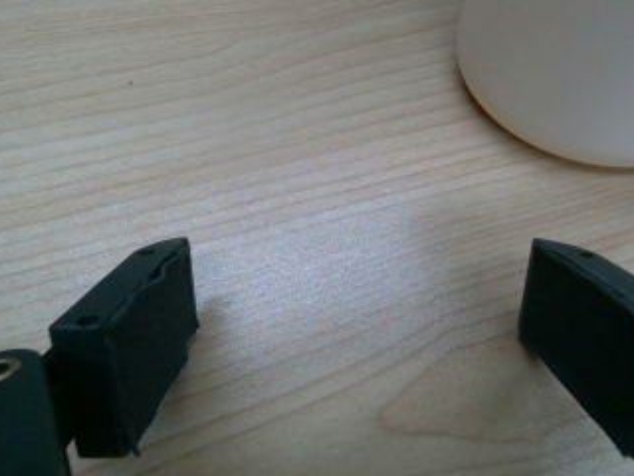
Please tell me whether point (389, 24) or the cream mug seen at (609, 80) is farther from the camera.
point (389, 24)
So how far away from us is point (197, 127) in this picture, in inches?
around 5.2 inches
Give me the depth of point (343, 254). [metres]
around 0.112 metres
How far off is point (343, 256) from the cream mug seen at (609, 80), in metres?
around 0.076 metres
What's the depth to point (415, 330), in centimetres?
around 10.3 centimetres
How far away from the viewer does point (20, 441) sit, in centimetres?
around 4.6 centimetres
